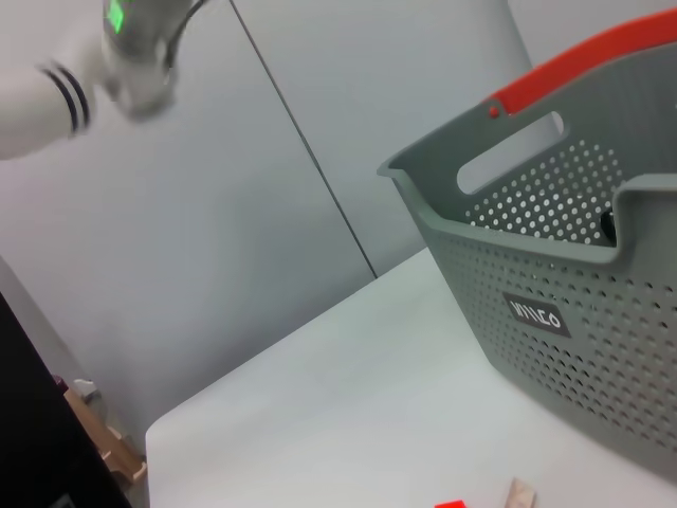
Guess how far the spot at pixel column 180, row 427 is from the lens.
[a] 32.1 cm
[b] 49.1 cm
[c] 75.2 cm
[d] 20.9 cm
[c]
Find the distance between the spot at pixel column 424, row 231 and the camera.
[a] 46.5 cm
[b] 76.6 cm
[a]
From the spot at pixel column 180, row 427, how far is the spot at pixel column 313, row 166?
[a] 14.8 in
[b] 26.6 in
[a]
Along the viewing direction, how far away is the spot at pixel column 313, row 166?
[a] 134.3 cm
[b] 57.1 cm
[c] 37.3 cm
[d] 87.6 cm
[d]
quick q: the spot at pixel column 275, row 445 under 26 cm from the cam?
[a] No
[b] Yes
[a]
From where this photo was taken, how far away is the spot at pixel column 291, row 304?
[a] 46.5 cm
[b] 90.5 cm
[b]
